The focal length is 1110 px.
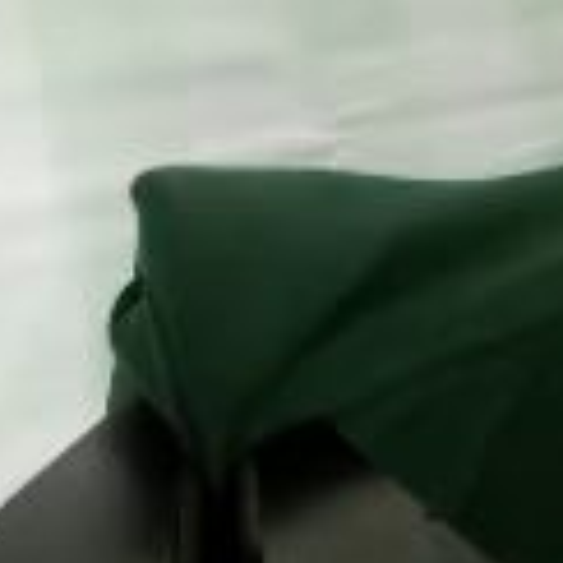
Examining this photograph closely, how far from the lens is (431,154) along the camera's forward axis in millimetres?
329

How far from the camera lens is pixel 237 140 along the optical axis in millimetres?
305

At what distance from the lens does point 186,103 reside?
30.0 cm

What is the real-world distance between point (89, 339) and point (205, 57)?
8.3cm

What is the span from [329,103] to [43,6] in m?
0.085

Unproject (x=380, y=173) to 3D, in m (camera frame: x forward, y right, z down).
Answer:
(0.321, 0.029, -0.031)

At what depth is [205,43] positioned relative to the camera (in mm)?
302

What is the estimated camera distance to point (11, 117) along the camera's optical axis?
0.924 ft

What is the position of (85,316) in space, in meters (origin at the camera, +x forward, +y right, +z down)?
(0.288, -0.051, 0.009)

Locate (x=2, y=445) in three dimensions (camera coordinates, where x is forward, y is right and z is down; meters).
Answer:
(0.278, -0.070, 0.041)

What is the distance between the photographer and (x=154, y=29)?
0.297m

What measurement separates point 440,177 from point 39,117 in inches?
4.69

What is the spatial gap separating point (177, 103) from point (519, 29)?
113mm

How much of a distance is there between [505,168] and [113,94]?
4.82 inches

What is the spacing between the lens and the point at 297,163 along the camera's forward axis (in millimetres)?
312

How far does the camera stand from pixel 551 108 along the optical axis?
34.5cm

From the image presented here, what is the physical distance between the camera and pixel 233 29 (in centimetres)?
30.5
